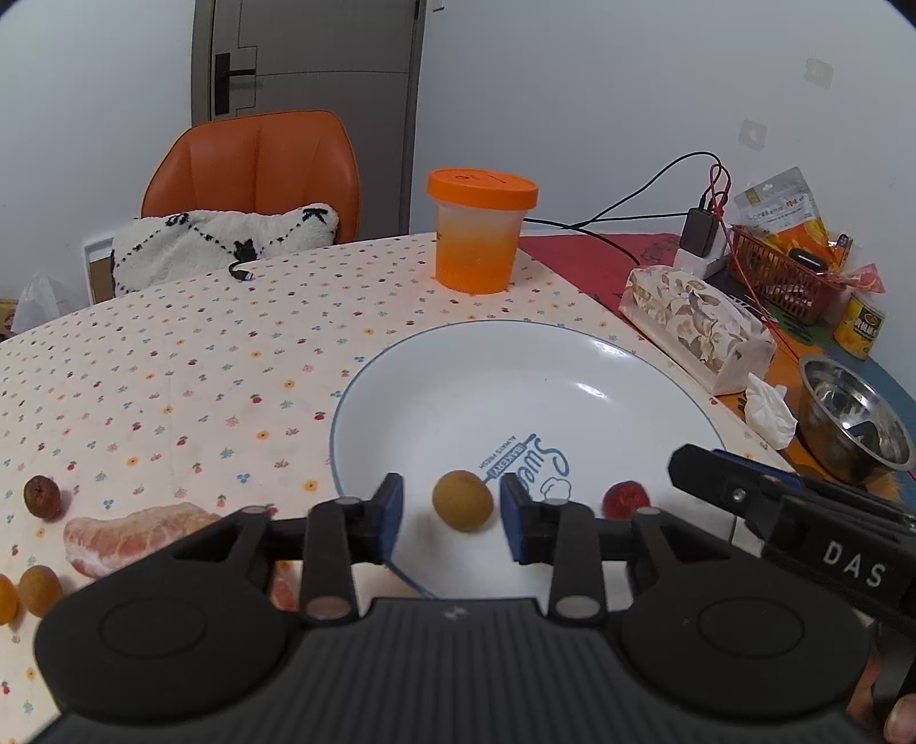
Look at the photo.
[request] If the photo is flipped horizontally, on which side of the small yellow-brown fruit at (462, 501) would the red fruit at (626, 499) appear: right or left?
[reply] Left
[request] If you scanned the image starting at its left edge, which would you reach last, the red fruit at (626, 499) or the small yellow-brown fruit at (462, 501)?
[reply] The red fruit
